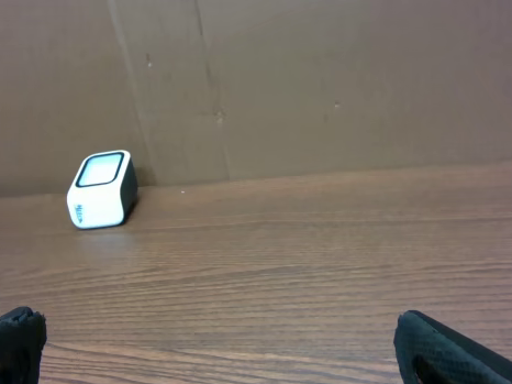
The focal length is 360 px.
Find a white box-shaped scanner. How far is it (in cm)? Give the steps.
Pixel: (101, 198)
Opposite edges: (68, 193), (137, 185)
Apparent size = √((137 − 68)² + (193 − 185)²) = 69 px
Actual size ≈ 11.2 cm
Distance from the camera = focal length × actual size / apparent size = 360 × 11.2 / 69 = 58.4 cm
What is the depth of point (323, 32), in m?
0.52
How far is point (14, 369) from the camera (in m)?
0.08
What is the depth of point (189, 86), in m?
0.60
